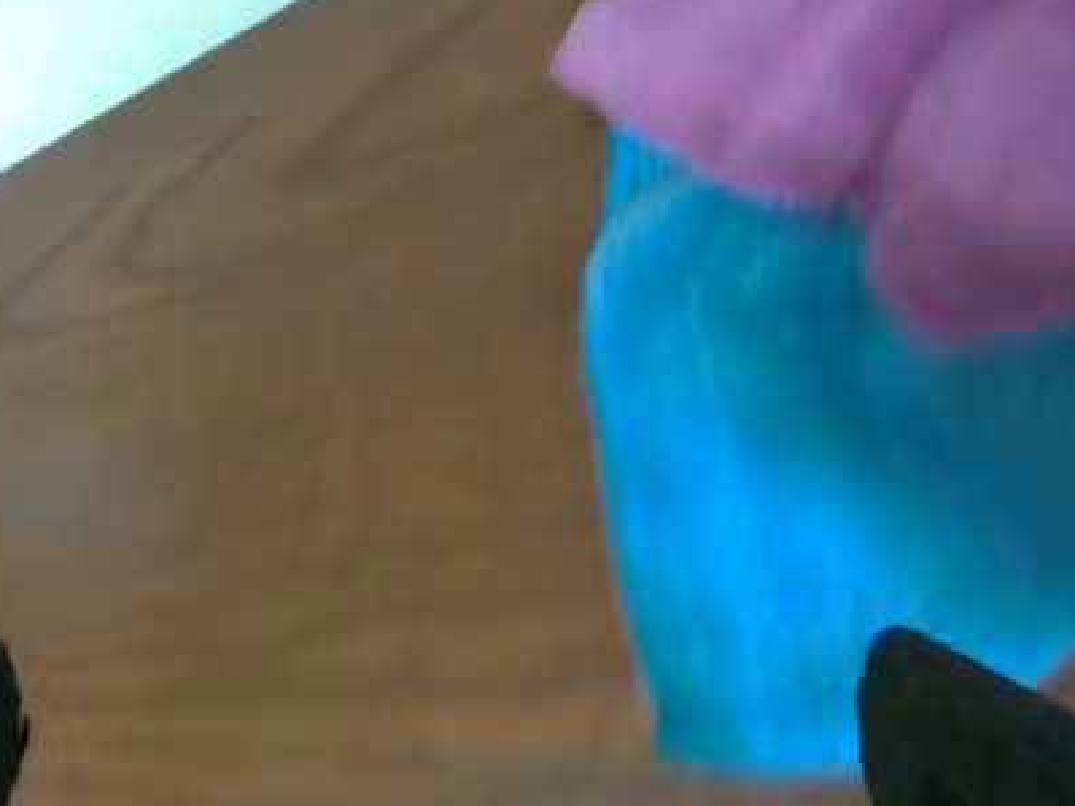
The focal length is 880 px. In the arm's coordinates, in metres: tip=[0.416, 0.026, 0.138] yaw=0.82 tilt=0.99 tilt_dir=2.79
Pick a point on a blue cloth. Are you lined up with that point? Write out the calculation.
Blue cloth: pixel (860, 483)
Spot straight below the gripper: (723, 756)
Offset right in the image ≈ 0.041 m
Offset up in the image ≈ 0.057 m
Image right, in the arm's axes = (cos(yaw), sin(yaw)) = (cos(0.82), sin(0.82)) = (0.682, 0.731)
Image up, in the arm's axes = (-sin(yaw), cos(yaw)) = (-0.731, 0.682)
Move = offset right × image right + offset up × image up = 0.041 × (0.682, 0.731) + 0.057 × (-0.731, 0.682) = (-0.014, 0.069) m
Goal = tip + move = (0.416, 0.026) + (-0.014, 0.069) = (0.402, 0.095) m
Length of the move = √((-0.014)² + 0.069²) = 0.070 m
Lined up (within 0.02 m)? 0.070 ≥ 0.02, so no
